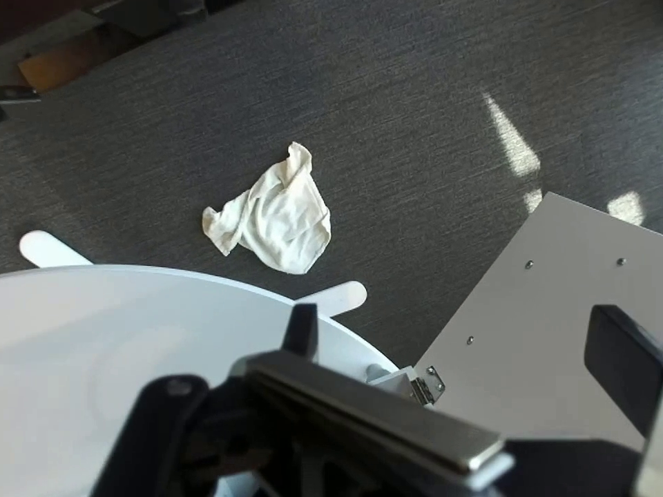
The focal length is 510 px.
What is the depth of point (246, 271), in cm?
138.6
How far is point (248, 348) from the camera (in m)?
0.622
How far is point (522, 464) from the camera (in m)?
0.092
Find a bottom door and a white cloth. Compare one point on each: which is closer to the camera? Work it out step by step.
Bottom door: at (536, 325), depth ≈ 46.9 cm
White cloth: at (285, 217), depth ≈ 133.6 cm
Depths: 46.9 < 133.6
Closer: bottom door
